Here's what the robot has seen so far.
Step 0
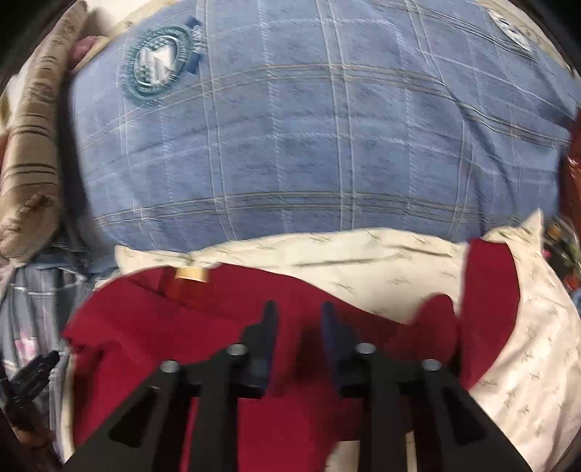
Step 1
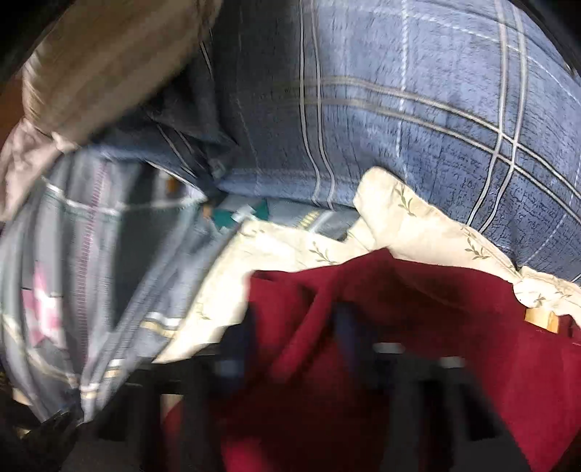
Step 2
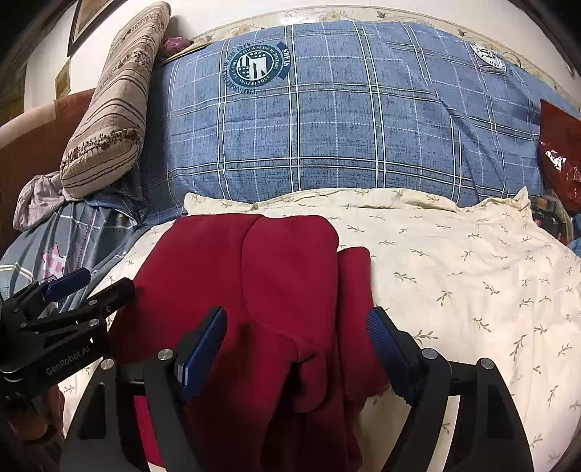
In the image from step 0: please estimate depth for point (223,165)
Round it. It's roughly 28 cm from the lens.
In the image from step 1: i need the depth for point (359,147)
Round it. Roughly 14 cm from the viewpoint.
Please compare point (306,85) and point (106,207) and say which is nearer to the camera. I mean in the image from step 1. Pretty sure it's point (306,85).
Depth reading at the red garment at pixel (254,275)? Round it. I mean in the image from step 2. About 17 cm.
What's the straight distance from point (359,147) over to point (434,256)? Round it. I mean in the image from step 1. I get 9 cm.
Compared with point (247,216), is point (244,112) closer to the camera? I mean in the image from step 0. yes
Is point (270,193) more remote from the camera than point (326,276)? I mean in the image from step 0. yes
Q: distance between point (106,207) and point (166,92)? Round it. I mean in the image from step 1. ~14 cm
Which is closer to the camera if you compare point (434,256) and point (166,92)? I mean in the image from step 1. Point (434,256) is nearer the lens.
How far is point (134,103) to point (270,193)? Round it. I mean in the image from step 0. I'd say 28 cm.
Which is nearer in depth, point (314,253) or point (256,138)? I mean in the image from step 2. It's point (314,253).
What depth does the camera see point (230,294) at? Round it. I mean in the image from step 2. Maybe 15 cm.
